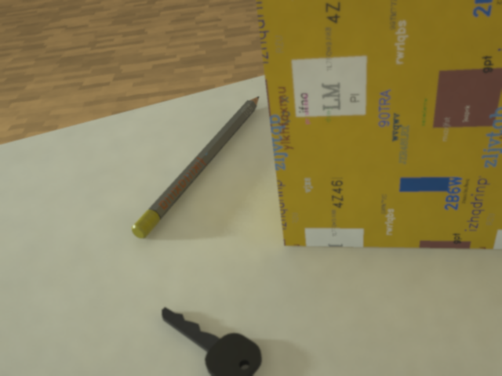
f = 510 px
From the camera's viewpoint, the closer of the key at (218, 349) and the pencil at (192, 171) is the key.
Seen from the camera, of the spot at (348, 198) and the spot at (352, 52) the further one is the spot at (348, 198).
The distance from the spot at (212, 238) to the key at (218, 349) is 7 centimeters.
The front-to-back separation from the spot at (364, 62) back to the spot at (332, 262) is 5 centimeters.
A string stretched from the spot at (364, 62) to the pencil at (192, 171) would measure 14 centimeters.
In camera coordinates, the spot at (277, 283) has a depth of 22 centimeters.
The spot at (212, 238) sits 25 centimeters from the camera.
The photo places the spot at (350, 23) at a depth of 17 centimeters.
